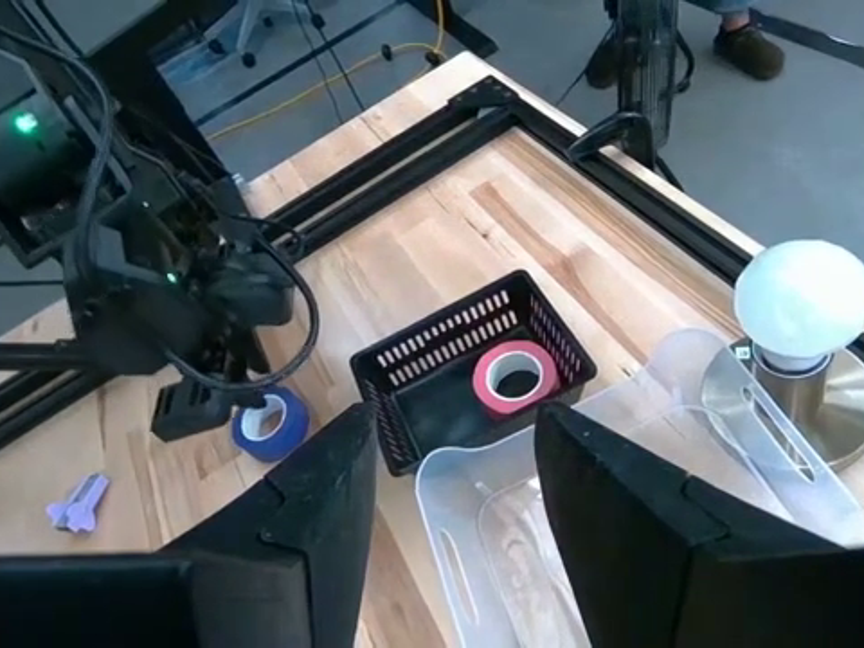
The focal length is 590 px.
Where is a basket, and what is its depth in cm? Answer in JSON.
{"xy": [411, 369], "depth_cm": 47.7}
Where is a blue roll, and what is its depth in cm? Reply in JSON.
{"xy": [267, 443], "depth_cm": 48.1}
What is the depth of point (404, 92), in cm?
75.0
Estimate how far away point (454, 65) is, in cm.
74.9
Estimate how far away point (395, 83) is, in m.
2.29
